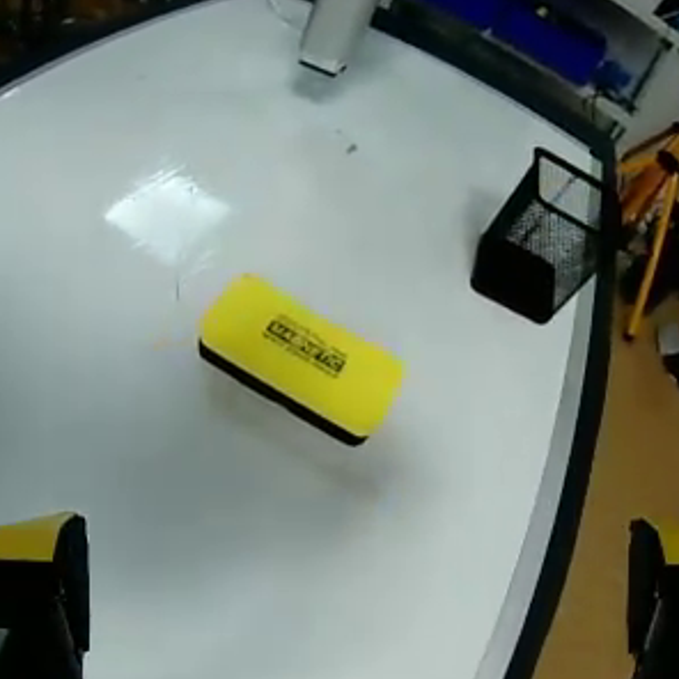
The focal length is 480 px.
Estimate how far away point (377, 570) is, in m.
0.223
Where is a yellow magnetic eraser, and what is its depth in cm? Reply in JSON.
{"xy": [262, 338], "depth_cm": 25.3}
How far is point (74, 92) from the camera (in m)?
0.365
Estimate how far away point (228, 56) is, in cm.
46.6
